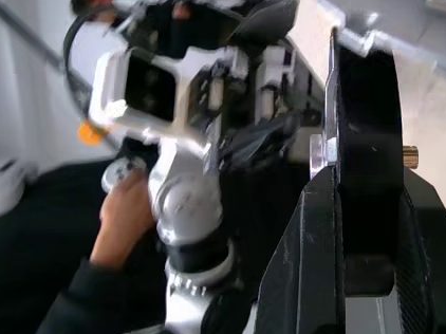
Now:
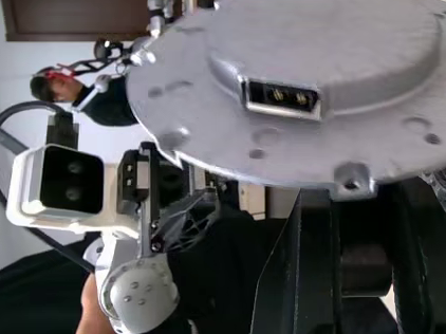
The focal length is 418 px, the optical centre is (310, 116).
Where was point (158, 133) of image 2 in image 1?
[346, 12]
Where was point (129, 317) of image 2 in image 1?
[179, 224]
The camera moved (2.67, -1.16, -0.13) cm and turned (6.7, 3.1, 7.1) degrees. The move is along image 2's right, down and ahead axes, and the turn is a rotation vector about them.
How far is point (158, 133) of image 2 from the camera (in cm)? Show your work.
Match in image 1: (346, 12)
Lens distortion: small
Corrected for the turn = (346, 12) rotated by (-6.7, -3.1, -7.1) degrees = (313, 61)
Shift in x = 313 - 158 = 155 px
Pixels from centre = 313 - 310 = 3 px
Depth = (focal length * move right - pixels from centre * move ahead) / shift = (418 * 2.67 - 3 * (-0.13)) / 155 = (1116.06 - (-0.39)) / 155 = 1116.45 / 155 = 7.2 cm
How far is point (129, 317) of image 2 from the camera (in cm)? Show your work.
Match in image 1: (179, 224)
Lens distortion: small
Corrected for the turn = (179, 224) rotated by (-6.7, -3.1, -7.1) degrees = (166, 299)
Shift in x = 166 - 129 = 37 px
Pixels from centre = 166 - 310 = -144 px
Depth = (focal length * move right - pixels from centre * move ahead) / shift = (418 * 2.67 - (-144) * (-0.13)) / 37 = (1116.06 - 18.72) / 37 = 1097.34 / 37 = 29.7 cm
